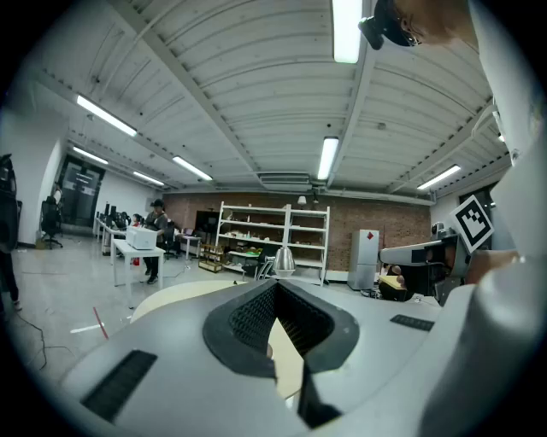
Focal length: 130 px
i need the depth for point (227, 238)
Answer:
3.88 meters
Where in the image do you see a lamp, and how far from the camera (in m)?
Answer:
(283, 259), 0.32 meters
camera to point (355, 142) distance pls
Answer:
1.84 meters
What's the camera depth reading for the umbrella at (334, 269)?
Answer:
I'd need a view that shows the umbrella, and this one doesn't.
